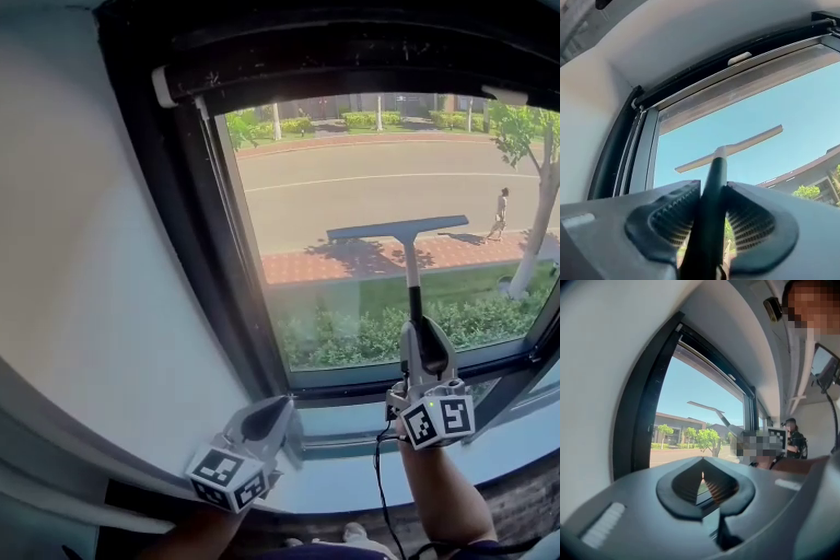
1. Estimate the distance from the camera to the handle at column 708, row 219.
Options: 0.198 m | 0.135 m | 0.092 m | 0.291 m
0.092 m
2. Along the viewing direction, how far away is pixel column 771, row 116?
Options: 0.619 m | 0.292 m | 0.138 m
0.292 m
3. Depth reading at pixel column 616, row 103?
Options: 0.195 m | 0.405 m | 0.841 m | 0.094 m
0.405 m
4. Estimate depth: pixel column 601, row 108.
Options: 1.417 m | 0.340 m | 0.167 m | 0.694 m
0.340 m
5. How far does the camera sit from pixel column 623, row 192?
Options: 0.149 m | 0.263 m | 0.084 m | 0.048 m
0.263 m
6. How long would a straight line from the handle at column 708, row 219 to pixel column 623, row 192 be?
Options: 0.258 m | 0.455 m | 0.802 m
0.258 m
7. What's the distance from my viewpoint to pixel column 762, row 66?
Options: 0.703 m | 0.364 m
0.364 m
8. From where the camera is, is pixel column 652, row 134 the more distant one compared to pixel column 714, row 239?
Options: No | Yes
Yes
